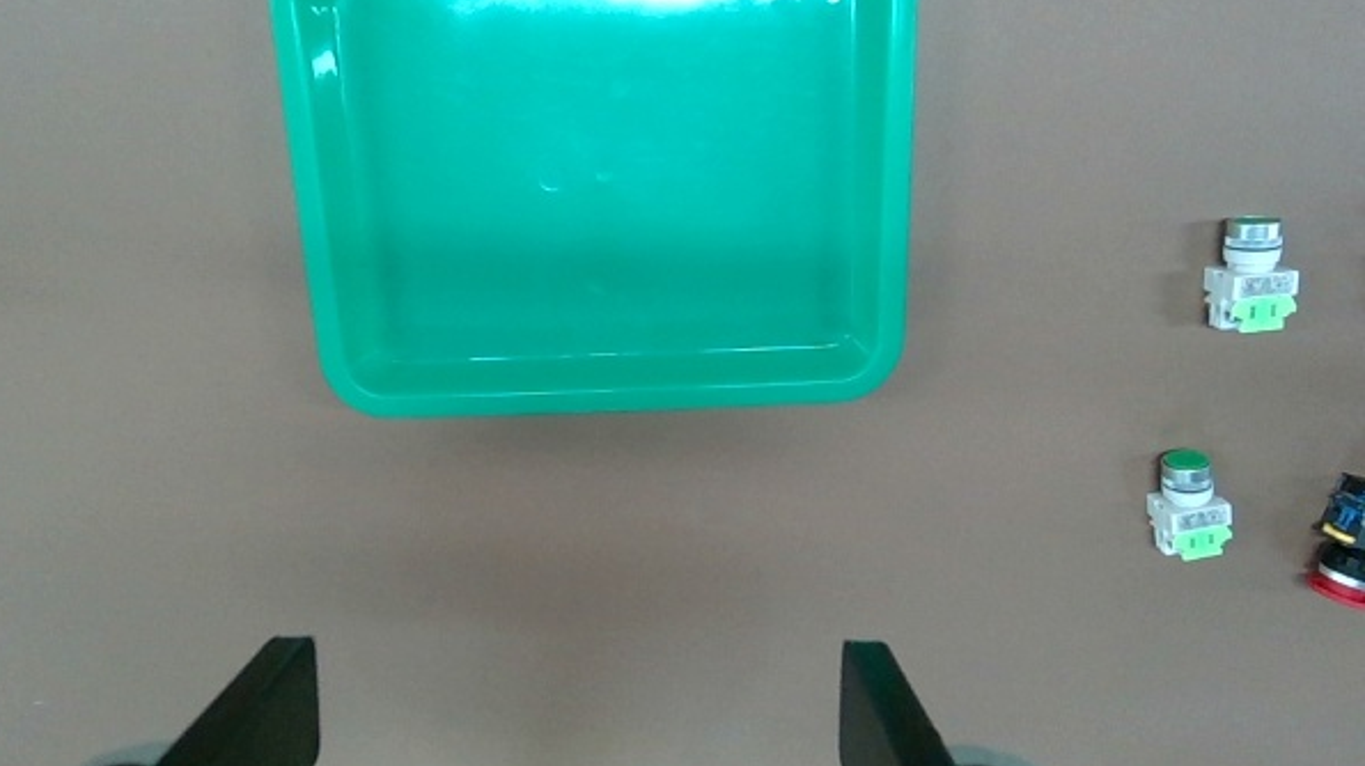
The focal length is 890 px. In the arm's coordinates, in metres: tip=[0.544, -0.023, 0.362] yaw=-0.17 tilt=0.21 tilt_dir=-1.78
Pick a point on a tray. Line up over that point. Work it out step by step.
Tray: at (602, 147)
Spot straight below the gripper: (624, 245)
Offset right in the image ≈ -0.012 m
Offset up in the image ≈ 0.056 m
Image right, in the arm's axes = (cos(yaw), sin(yaw)) = (cos(-0.17), sin(-0.17)) = (0.986, -0.169)
Image up, in the arm's axes = (-sin(yaw), cos(yaw)) = (0.169, 0.986)
Move = offset right * image right + offset up * image up = -0.012 * (0.986, -0.169) + 0.056 * (0.169, 0.986) = (-0.002, 0.057) m
Goal = tip + move = (0.544, -0.023) + (-0.002, 0.057) = (0.542, 0.034) m
Length of the move = sqrt((-0.002)^2 + 0.057^2) = 0.057 m
Already lined up (within 0.02 m)? 0.057 >= 0.02, so no
